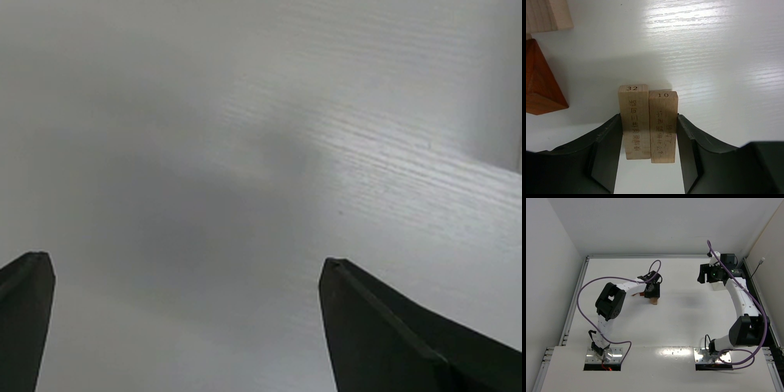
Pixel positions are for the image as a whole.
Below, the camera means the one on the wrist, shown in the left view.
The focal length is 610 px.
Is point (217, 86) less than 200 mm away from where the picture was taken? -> No
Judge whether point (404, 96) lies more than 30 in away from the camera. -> No
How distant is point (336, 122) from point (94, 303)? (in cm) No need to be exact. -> 18 cm
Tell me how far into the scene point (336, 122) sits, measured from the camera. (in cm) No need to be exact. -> 34 cm
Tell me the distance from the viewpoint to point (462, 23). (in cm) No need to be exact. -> 34 cm
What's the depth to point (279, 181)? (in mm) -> 348 mm
